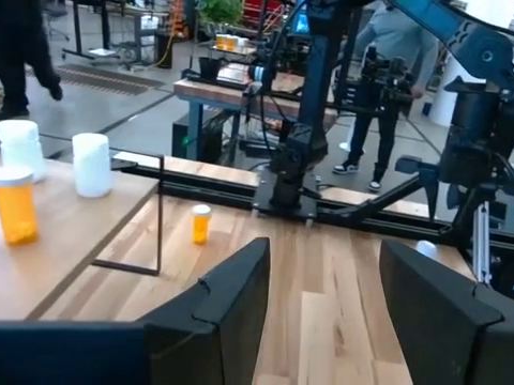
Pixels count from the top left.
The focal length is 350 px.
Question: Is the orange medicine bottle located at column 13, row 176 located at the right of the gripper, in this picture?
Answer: no

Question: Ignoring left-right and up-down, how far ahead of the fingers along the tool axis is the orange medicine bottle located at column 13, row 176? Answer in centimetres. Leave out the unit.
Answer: 15.3

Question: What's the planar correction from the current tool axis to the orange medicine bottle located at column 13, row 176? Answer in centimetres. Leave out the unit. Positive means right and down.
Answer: (-22.9, 2.1)

